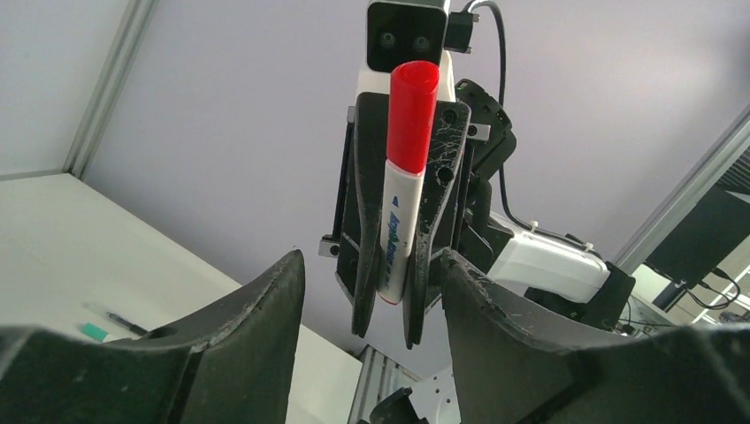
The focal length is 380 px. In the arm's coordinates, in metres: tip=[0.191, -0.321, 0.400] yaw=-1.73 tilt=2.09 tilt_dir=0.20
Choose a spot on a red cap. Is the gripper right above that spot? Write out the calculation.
Red cap: at (415, 77)
Where the gripper would land: (372, 258)
Offset right in the picture ~ -0.024 m, ignoring height (the point only appears right of the landing spot because of the viewpoint)
Offset up in the picture ~ -0.041 m, ignoring height (the point only appears above the landing spot because of the viewpoint)
Picture right, in the arm's axes = (cos(yaw), sin(yaw)) = (cos(-1.73), sin(-1.73)) = (-0.159, -0.987)
Picture up, in the arm's axes = (-sin(yaw), cos(yaw)) = (0.987, -0.159)
Move = offset right * picture right + offset up * picture up = -0.024 * (-0.159, -0.987) + (-0.041) * (0.987, -0.159) = (-0.037, 0.030) m
Goal = tip + move = (0.191, -0.321) + (-0.037, 0.030) = (0.154, -0.291) m
Distance to move = sqrt((-0.037)**2 + 0.030**2) = 0.048 m
Lined up (within 0.02 m)? 0.048 >= 0.02, so no
